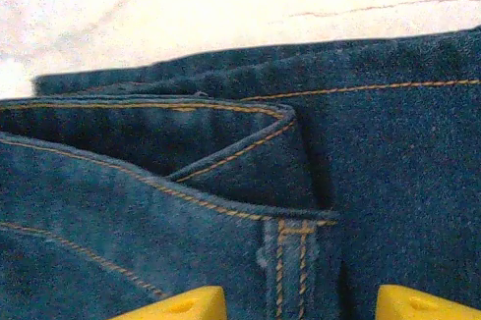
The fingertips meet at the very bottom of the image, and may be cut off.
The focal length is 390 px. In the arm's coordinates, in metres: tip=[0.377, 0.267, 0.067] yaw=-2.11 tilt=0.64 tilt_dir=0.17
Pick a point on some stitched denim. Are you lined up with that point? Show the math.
Stitched denim: pixel (456, 149)
Where the gripper would land if lowered vertically: (348, 269)
Offset right in the picture ~ 0.033 m
Offset up in the picture ~ 0.038 m
Picture right, in the arm's axes = (cos(yaw), sin(yaw)) = (cos(-2.11), sin(-2.11)) = (-0.513, -0.858)
Picture up, in the arm's axes = (-sin(yaw), cos(yaw)) = (0.858, -0.513)
Move = offset right * picture right + offset up * picture up = 0.033 * (-0.513, -0.858) + 0.038 * (0.858, -0.513) = (0.016, -0.048) m
Target = tip + move = (0.377, 0.267) + (0.016, -0.048) = (0.393, 0.219) m
Distance to move = sqrt(0.016**2 + (-0.048)**2) = 0.051 m
Lined up (within 0.02 m)? 0.051 >= 0.02, so no
